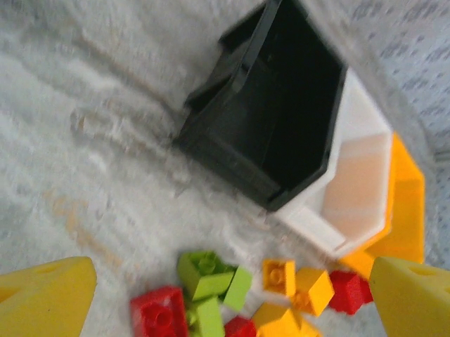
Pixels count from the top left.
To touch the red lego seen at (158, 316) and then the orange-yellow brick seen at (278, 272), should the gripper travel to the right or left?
right

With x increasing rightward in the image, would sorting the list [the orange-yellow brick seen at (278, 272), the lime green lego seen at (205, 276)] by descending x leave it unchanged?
yes

